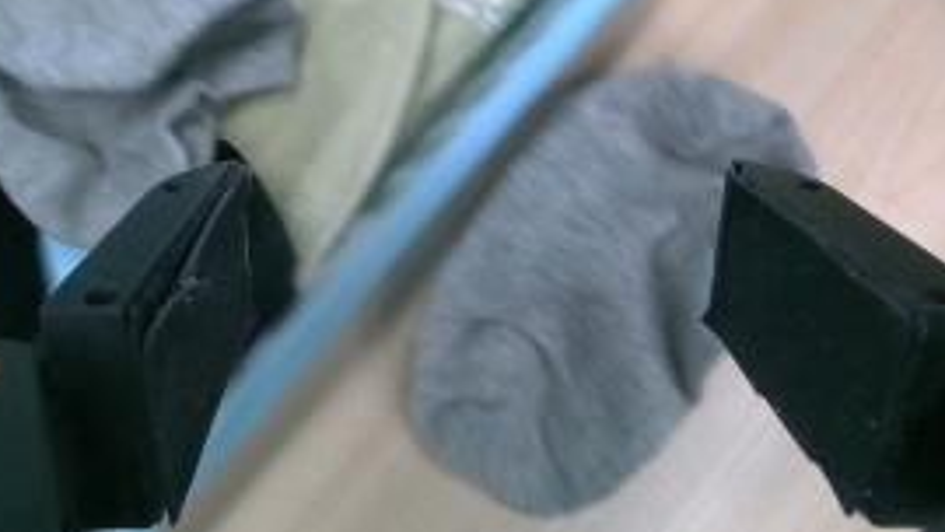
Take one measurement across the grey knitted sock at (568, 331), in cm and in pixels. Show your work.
Real size ~ 12.7 cm
Opposite edges: (487, 489), (701, 75)
Size in the image = sqrt((701 - 487)**2 + (489 - 75)**2) = 466 px
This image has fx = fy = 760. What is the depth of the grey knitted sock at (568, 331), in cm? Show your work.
Distance from the camera = focal length * real size / size in the image = 760 * 12.7 / 466 = 20.7 cm
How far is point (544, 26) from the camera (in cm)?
15.5
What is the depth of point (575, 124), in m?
0.210
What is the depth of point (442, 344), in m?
0.202
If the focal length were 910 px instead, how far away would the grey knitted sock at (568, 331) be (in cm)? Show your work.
Distance from the camera = focal length * real size / size in the image = 910 * 12.7 / 466 = 24.8 cm
